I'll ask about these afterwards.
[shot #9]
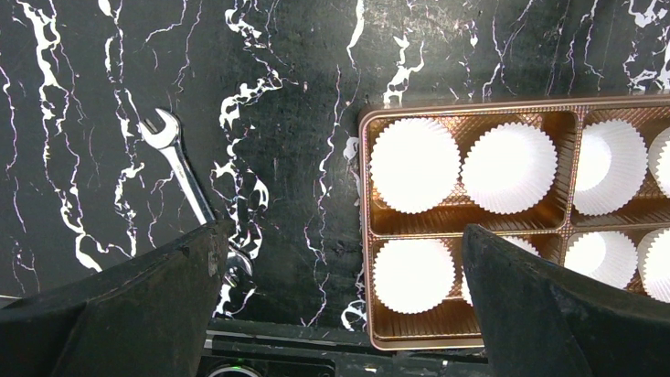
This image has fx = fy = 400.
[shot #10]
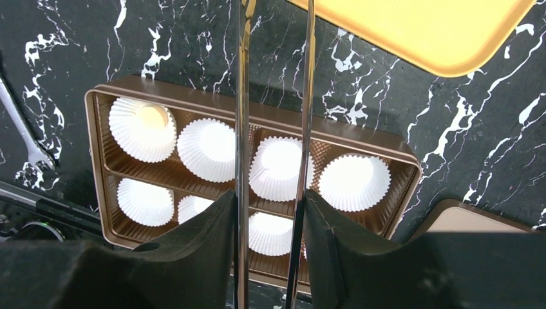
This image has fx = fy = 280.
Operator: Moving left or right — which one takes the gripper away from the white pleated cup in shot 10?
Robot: left
